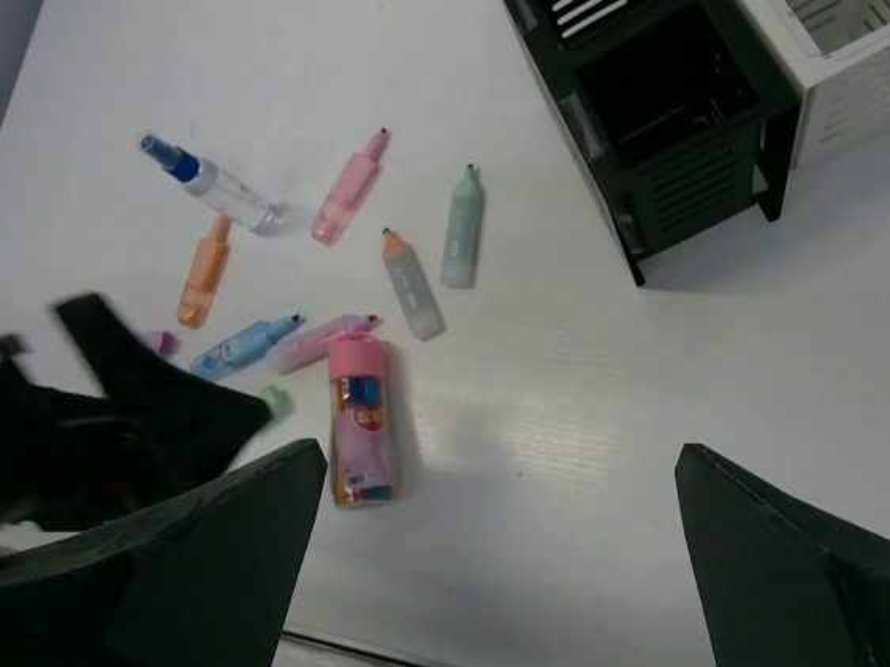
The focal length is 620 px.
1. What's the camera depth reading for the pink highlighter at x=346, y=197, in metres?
0.529
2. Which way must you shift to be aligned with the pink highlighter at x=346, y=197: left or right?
left
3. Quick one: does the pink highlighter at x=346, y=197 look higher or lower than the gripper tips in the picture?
higher
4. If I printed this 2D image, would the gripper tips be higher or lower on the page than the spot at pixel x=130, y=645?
higher
